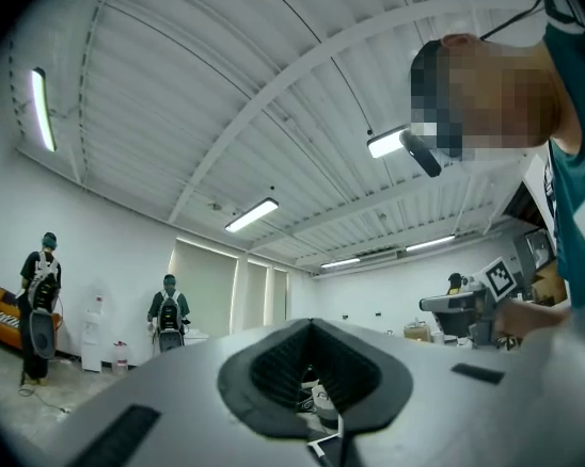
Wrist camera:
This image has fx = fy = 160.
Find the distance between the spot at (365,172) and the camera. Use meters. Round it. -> 1.87 meters
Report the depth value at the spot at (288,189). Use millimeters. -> 2229 millimeters
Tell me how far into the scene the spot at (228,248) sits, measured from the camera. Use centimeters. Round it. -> 382 centimeters
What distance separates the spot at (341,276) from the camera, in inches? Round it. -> 204 inches
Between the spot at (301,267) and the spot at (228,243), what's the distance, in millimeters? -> 2700 millimeters
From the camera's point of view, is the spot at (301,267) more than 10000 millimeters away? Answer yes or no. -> No
